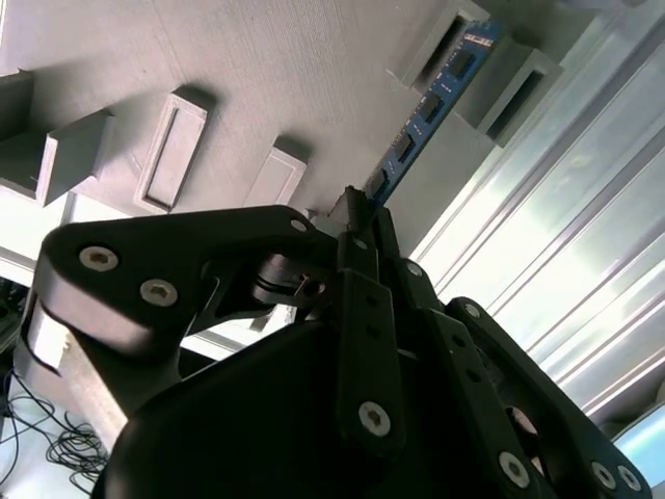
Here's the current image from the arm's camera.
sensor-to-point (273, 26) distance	16.4 centimetres
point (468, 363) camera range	8.7 centimetres
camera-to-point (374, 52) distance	16.9 centimetres
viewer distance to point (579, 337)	25.7 centimetres
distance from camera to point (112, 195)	20.5 centimetres
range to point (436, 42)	14.8 centimetres
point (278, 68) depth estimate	17.2 centimetres
